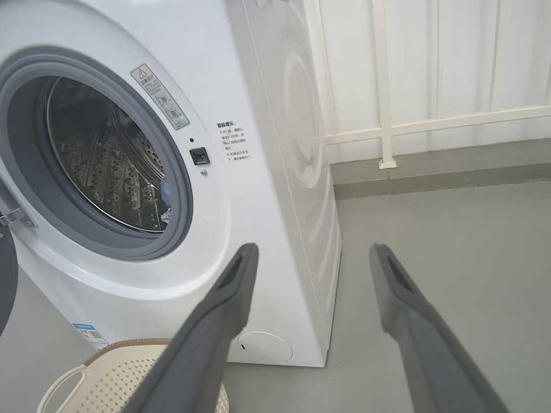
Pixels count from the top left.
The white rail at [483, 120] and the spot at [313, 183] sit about 80.8 centimeters from each other.
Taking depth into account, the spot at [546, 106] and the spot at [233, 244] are 115.3 centimeters apart.
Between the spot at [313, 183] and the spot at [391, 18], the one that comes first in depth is the spot at [313, 183].
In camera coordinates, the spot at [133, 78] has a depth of 33.7 centimeters.
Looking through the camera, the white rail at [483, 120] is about 90.8 centimeters away.
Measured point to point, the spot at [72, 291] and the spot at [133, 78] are 46.2 centimeters apart.
